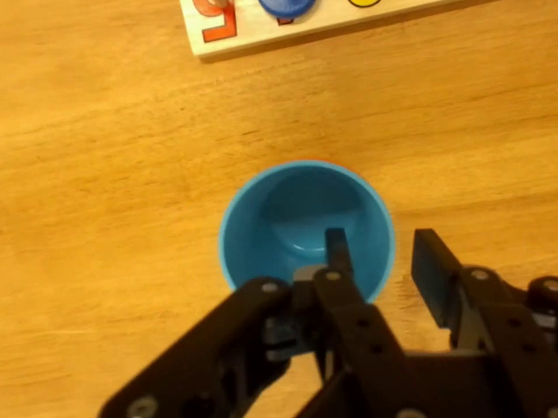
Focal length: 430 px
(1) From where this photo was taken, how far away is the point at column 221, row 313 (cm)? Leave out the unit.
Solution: 10.7
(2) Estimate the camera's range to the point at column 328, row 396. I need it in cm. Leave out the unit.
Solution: 8.3
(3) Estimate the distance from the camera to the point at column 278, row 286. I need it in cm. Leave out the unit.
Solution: 11.9
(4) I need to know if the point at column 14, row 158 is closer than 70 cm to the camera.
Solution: yes
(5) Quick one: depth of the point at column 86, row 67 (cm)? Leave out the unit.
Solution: 29.6
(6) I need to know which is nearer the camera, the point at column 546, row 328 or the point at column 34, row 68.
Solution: point at column 546, row 328
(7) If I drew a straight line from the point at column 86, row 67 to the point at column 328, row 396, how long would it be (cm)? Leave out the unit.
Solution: 28.6
